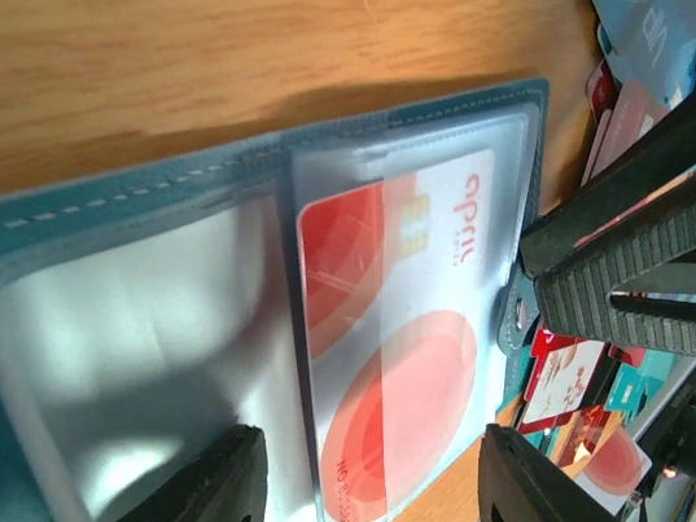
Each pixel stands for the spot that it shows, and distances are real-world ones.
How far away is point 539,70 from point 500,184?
34 millimetres

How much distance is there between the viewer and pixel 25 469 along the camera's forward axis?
7.5cm

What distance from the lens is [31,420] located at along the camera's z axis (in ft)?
0.24

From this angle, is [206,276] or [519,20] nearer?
[206,276]

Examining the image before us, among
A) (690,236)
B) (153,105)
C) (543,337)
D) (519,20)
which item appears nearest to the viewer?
(153,105)

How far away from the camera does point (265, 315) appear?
0.10m

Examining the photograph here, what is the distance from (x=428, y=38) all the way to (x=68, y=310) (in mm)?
82

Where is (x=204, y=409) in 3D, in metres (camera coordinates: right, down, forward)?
(-0.026, 0.027, 0.093)

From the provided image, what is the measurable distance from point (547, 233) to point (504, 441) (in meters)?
0.07

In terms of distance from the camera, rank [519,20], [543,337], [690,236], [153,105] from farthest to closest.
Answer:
[543,337], [519,20], [690,236], [153,105]

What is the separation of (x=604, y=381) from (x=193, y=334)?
0.23 metres

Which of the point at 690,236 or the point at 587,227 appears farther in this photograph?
the point at 587,227

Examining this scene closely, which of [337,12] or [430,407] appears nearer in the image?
[337,12]

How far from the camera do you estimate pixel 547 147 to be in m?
0.14

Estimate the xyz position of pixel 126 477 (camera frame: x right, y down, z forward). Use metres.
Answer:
(-0.038, 0.037, 0.087)

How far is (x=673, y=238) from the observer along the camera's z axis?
10.0cm

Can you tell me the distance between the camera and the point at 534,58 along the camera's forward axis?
0.419 feet

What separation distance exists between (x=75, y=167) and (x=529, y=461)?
0.254ft

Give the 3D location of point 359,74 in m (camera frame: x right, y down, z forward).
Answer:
(0.002, -0.034, 0.094)

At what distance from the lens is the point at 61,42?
6.4cm

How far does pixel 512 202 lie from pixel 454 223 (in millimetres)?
25

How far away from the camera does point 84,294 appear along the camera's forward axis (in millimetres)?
74

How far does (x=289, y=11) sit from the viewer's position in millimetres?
82
